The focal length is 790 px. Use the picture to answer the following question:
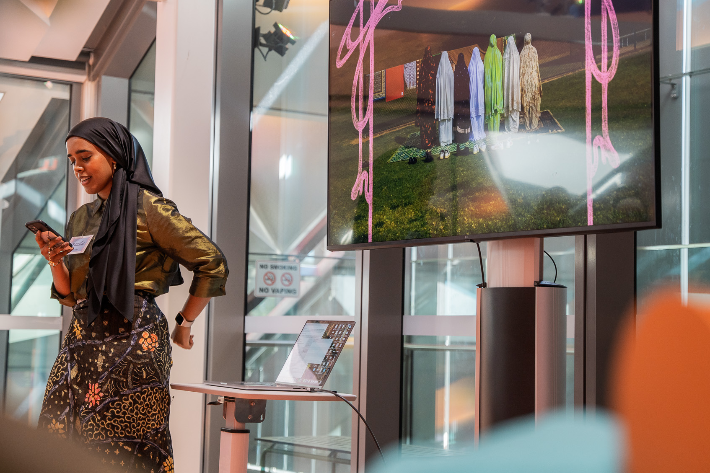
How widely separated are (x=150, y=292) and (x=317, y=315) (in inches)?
40.3

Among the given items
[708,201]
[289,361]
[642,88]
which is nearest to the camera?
[642,88]

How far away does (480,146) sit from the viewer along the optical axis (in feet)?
6.92

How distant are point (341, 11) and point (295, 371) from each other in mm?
1218

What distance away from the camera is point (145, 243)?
8.35 ft

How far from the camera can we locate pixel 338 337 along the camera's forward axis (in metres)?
2.46

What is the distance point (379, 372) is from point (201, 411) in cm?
96

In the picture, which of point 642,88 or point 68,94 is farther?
point 68,94

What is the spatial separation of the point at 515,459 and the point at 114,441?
218cm

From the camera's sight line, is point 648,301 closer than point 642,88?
Yes

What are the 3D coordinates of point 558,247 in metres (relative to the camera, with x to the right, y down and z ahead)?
(0.62, 0.03, 2.43)

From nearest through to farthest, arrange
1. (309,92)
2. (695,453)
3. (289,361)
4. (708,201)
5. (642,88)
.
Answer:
(695,453), (642,88), (708,201), (289,361), (309,92)

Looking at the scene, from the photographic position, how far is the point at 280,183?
3.63 metres

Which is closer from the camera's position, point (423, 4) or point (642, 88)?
point (642, 88)

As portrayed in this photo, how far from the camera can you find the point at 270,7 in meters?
3.77

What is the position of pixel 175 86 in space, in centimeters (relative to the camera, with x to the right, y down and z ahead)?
(-82, -69, 359)

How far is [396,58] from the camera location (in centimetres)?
243

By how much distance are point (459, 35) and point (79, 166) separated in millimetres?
1258

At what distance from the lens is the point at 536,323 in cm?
197

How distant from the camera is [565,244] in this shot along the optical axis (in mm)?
2391

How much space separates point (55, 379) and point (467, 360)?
4.43 feet

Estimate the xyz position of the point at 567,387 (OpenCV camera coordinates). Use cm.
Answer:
(61, 43, 228)

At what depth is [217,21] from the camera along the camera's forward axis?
3.72 meters
